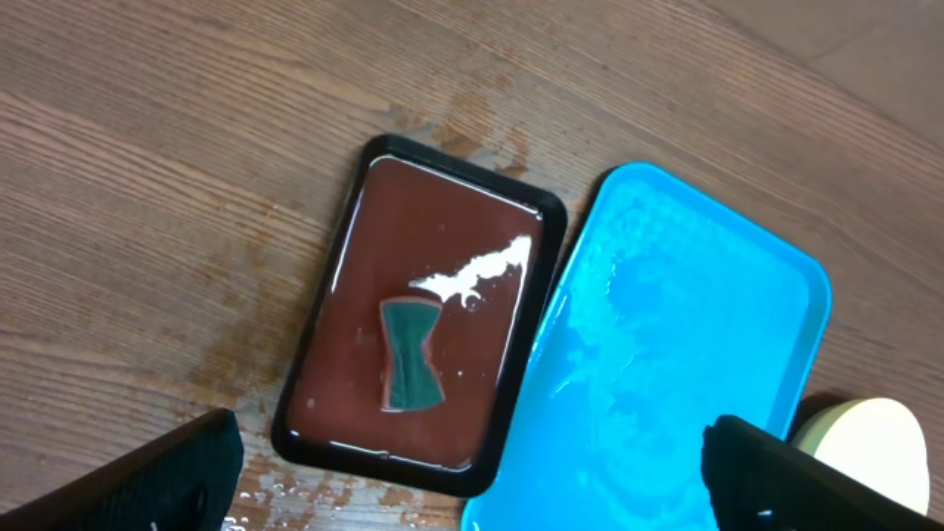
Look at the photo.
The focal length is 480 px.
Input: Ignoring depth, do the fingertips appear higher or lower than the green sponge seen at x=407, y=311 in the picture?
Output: lower
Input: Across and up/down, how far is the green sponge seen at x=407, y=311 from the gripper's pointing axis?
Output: 59 mm left; 149 mm down
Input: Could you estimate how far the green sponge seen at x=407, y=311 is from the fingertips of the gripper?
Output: 331 mm
